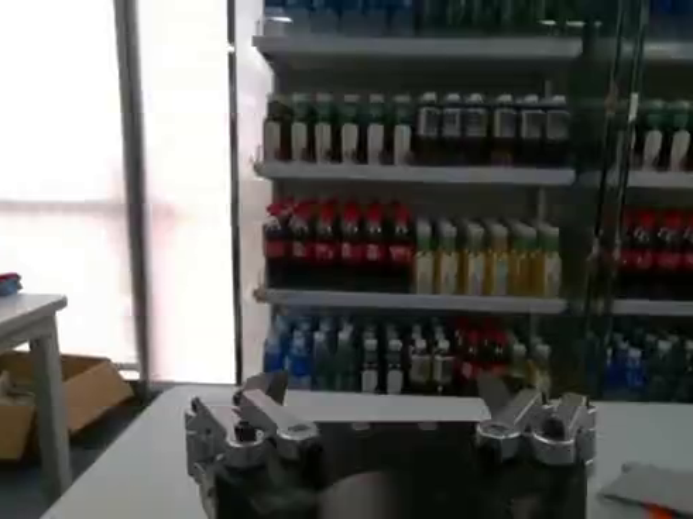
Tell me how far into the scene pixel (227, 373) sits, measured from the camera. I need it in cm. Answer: about 211.1 cm
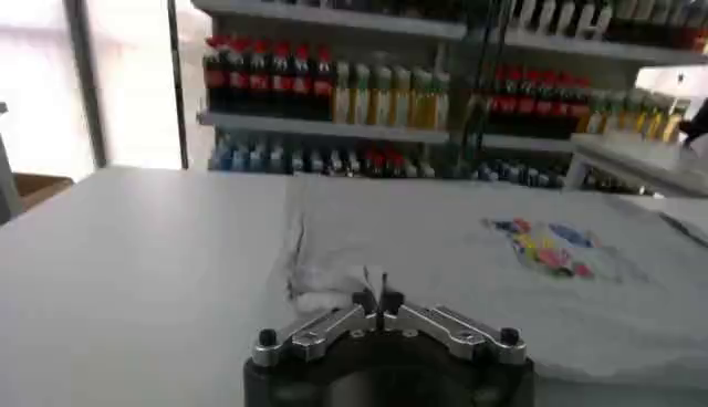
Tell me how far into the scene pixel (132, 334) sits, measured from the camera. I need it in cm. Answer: about 25.3 cm
